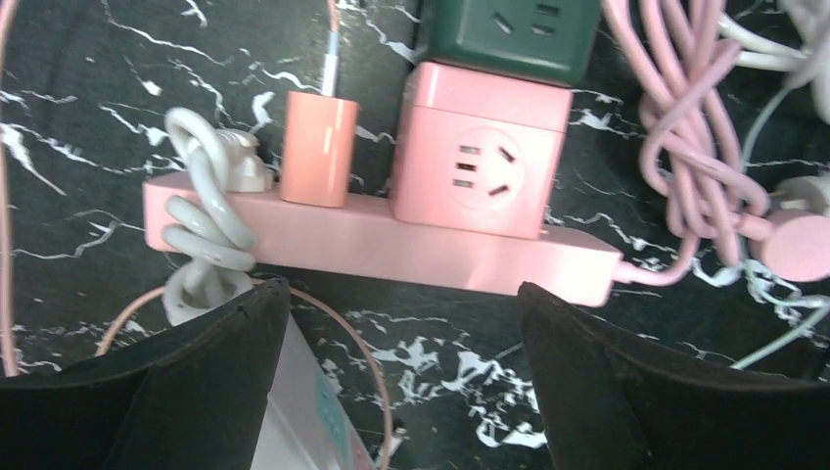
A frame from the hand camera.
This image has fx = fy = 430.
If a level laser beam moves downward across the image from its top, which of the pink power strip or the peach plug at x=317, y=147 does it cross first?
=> The peach plug
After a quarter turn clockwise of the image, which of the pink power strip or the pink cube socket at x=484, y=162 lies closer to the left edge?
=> The pink power strip
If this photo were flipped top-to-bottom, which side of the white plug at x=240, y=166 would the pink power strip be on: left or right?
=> Right
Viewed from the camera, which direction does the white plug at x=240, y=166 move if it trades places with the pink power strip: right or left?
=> Right
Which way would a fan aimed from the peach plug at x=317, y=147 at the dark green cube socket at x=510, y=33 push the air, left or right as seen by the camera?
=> Right
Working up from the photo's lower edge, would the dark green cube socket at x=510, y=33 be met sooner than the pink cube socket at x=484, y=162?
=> No
